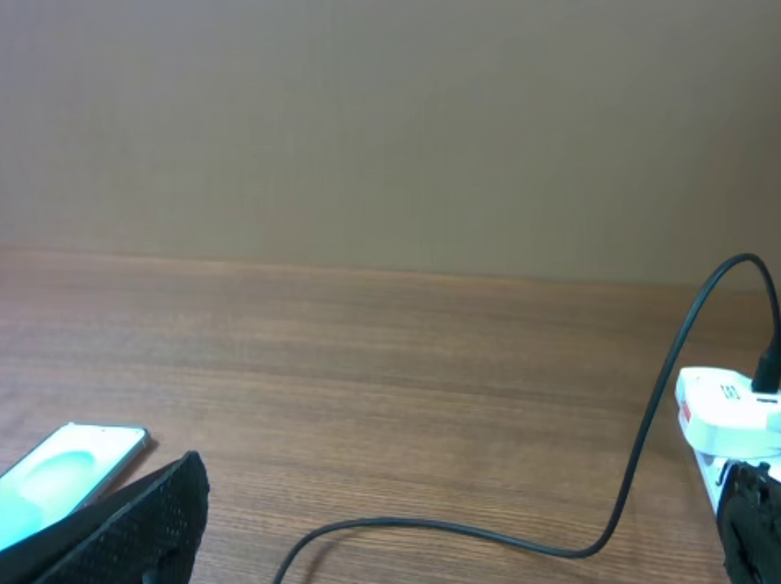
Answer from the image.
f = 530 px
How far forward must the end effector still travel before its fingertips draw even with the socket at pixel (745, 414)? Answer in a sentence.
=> Counting only the direction the gripper points, the socket at pixel (745, 414) is ahead of the jaw tips by 0.196 m.
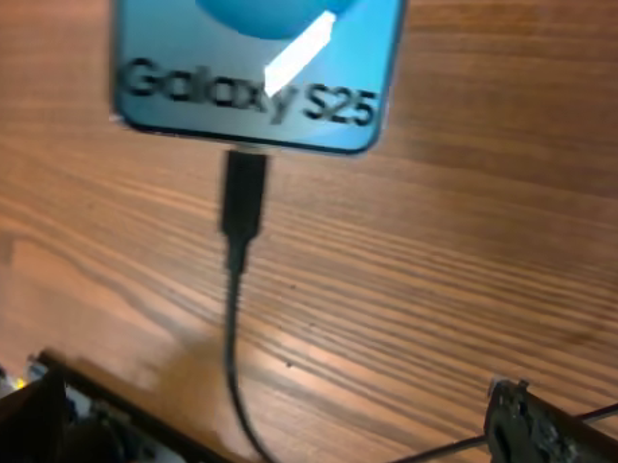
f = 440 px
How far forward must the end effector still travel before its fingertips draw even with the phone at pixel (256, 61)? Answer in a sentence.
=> Counting only the direction the gripper points, the phone at pixel (256, 61) is ahead of the jaw tips by 0.038 m.
